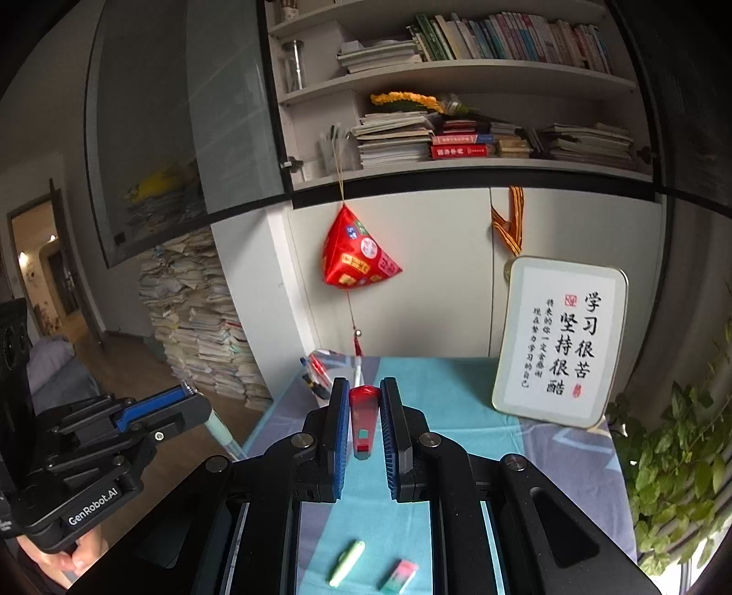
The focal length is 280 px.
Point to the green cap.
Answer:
(346, 556)

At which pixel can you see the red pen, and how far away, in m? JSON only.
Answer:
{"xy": [363, 421], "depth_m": 0.115}

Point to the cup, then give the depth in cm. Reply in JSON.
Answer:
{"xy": [318, 370], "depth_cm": 37.3}

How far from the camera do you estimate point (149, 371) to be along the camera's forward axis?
1.61 metres

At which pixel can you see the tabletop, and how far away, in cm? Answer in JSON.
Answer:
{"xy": [457, 389], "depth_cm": 45.5}

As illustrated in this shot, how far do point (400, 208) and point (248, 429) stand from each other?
1.08 m

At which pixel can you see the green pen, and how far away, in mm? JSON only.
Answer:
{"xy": [222, 435], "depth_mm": 167}

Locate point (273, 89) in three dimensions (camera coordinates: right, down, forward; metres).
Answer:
(-0.243, -0.601, 0.553)

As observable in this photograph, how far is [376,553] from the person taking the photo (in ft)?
0.76

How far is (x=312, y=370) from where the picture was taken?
14.10 inches

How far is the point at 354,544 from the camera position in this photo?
238 millimetres

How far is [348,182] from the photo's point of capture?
64.5 cm

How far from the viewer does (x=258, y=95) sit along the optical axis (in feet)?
1.78

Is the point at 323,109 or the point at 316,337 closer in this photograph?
the point at 323,109

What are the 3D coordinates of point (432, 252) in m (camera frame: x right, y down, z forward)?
(0.165, -0.143, 0.650)

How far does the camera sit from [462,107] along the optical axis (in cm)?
56.3

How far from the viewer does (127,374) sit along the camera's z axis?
5.243 ft

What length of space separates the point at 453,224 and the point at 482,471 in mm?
615

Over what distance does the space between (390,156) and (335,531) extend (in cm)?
75.1

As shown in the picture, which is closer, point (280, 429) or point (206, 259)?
point (280, 429)

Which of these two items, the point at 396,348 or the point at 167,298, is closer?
the point at 396,348

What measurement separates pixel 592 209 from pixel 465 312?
1.419ft

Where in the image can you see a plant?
[677,457]
